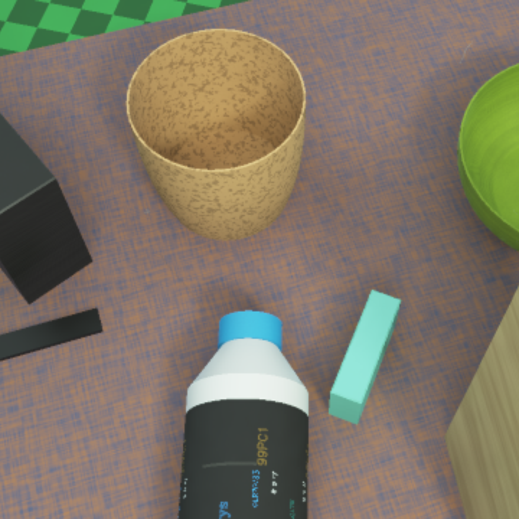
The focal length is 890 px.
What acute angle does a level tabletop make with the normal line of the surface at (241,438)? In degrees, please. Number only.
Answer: 89
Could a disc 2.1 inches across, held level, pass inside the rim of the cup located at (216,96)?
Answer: Yes.
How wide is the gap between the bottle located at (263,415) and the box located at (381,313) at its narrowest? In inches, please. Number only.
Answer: 0.4
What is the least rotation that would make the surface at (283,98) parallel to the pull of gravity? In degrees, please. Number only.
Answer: 4
